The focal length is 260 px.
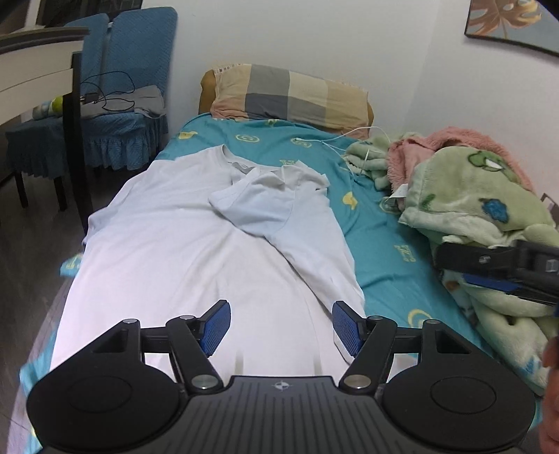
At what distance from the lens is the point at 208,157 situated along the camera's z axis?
0.548 metres

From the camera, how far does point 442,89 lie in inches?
37.72

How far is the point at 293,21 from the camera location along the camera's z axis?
917mm

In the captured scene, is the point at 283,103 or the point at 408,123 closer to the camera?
the point at 283,103

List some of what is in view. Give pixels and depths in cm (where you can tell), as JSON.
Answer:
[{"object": "teal bed sheet", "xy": [391, 251], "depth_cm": 47.7}, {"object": "white cable", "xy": [334, 138]}, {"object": "white T-shirt", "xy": [168, 244], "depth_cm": 33.1}, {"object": "checked pillow", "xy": [290, 94], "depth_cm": 94.8}, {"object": "table", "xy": [38, 70]}]

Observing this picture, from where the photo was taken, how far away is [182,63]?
100.3 cm

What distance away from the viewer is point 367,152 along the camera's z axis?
78.6 cm

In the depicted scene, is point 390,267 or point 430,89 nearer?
point 390,267

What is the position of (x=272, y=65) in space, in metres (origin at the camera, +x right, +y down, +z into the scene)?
(-0.046, -0.872, 1.056)

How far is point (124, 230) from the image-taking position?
341 mm

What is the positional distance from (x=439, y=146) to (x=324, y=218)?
44.2 centimetres

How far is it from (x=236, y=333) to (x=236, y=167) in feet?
1.362

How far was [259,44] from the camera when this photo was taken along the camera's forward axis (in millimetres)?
985

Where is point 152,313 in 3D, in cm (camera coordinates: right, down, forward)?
(-13.8, 7.4, 24.8)

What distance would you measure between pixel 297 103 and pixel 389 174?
54.1 cm

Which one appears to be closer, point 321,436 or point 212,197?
point 321,436

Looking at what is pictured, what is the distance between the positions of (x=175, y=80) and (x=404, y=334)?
142.1 centimetres

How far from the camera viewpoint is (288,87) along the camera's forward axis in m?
0.951
